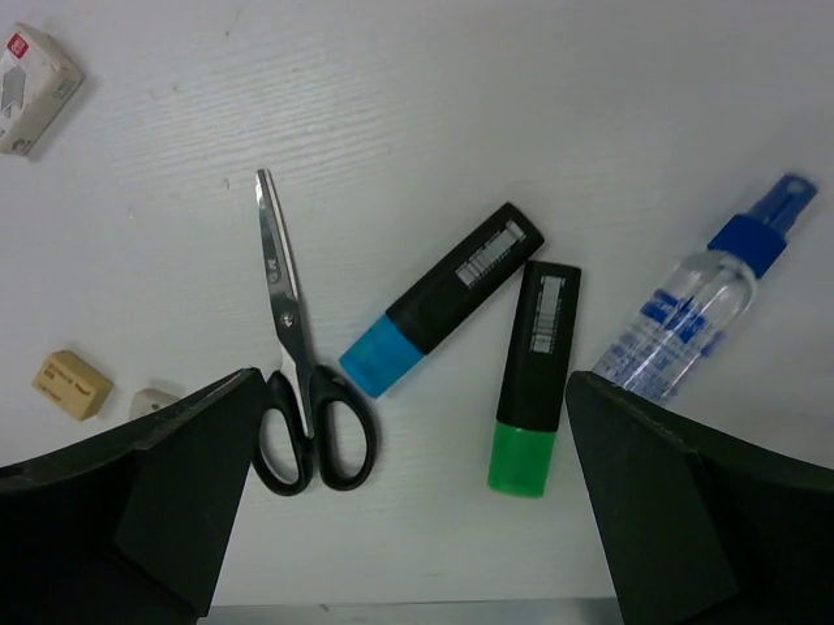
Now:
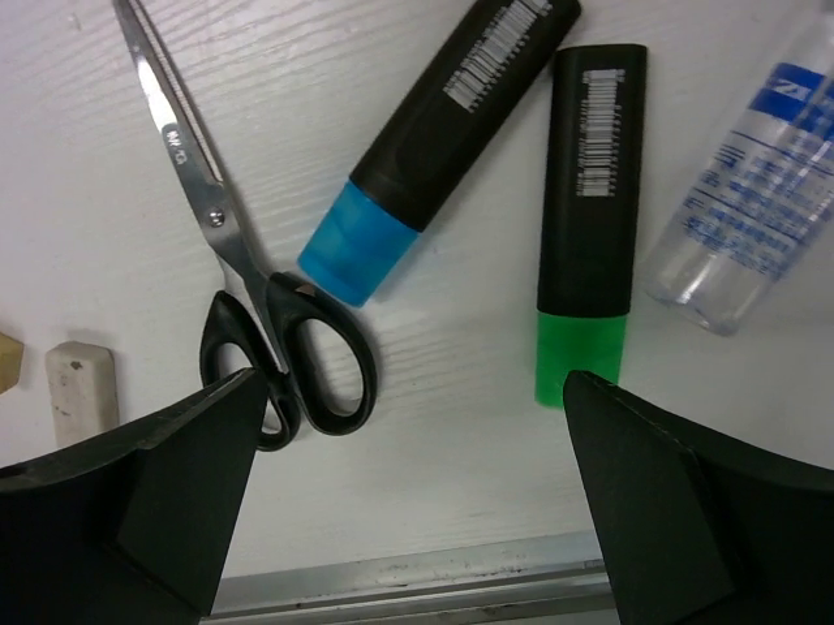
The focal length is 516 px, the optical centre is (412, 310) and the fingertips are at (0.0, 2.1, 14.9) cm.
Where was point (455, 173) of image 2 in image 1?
[454, 322]
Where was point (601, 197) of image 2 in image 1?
[544, 353]
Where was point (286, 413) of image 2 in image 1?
[304, 468]
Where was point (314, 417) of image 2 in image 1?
[324, 475]
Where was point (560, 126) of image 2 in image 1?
[524, 305]
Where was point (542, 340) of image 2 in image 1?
[496, 444]
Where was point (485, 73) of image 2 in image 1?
[482, 266]
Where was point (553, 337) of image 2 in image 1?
[504, 442]
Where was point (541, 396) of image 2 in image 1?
[492, 483]
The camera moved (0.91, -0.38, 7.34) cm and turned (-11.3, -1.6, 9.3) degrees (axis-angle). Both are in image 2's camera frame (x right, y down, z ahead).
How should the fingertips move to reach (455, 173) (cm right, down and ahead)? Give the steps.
Match in image 1: (454, 322)
Lens distortion: small
With the camera's turn undone = (454, 322) rotated by (11.3, 1.6, -9.3) degrees = (462, 211)
Shift in y = 211 − 173 = 38 px
Pixels from centre = 211 − 310 = -99 px
Depth = (focal length × move down − pixels from centre × move ahead) / shift = (516 × (-0.38) − (-99) × 7.34) / 38 = (-196.08 − (-726.66)) / 38 = 530.58 / 38 = 14.0 cm
Right of the camera = (x − centre x) × depth / focal length = (455 − 412) × 14.0 / 516 = 1.2 cm
Down from the camera = (y − centre y) × depth / focal length = (173 − 310) × 14.0 / 516 = -3.7 cm
Offset = (right, down, depth) − fingertips = (1.2, -3.7, 14.0) − (0.0, 2.1, 14.9) = (1.2, -5.8, -0.9) cm
Would closing now pinch that exact spot? no
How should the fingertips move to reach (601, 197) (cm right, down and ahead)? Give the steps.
Match in image 1: (544, 353)
Lens distortion: small
With the camera's turn undone = (544, 353) rotated by (11.3, 1.6, -9.3) degrees = (557, 228)
Shift in x = 557 − 601 = -44 px
Pixels from centre = 557 − 412 = 145 px
Depth = (focal length × move right − pixels from centre × move ahead) / shift = (516 × 0.91 − 145 × 7.34) / (-44) = (469.56 − 1064.3) / (-44) = -594.74 / (-44) = 13.5 cm
Right of the camera = (x − centre x) × depth / focal length = (601 − 412) × 13.5 / 516 = 4.9 cm
Down from the camera = (y − centre y) × depth / focal length = (197 − 310) × 13.5 / 516 = -3.0 cm
Offset = (right, down, depth) − fingertips = (4.9, -3.0, 13.5) − (0.0, 2.1, 14.9) = (4.9, -5.1, -1.4) cm
Would closing now pinch that exact spot? no
